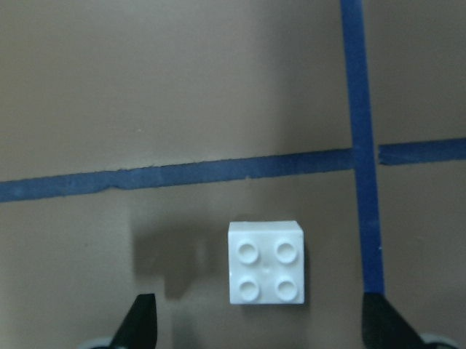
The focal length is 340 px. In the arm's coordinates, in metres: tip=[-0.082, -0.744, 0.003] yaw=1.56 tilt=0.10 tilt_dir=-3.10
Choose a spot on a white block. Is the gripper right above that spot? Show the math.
White block: at (266, 250)
Where the gripper would land: (261, 296)
Gap right in the picture ~ 0.003 m
Gap up in the picture ~ 0.024 m
Picture right, in the arm's axes = (cos(yaw), sin(yaw)) = (cos(1.56), sin(1.56)) = (0.011, 1.000)
Picture up, in the arm's axes = (-sin(yaw), cos(yaw)) = (-1.000, 0.011)
Move = gap right * picture right + gap up * picture up = 0.003 * (0.011, 1.000) + 0.024 * (-1.000, 0.011) = (-0.024, 0.003) m
Goal = tip + move = (-0.082, -0.744) + (-0.024, 0.003) = (-0.106, -0.741) m
Length of the move = sqrt((-0.024)**2 + 0.003**2) = 0.024 m
Lined up (within 0.02 m)? 0.024 >= 0.02, so no
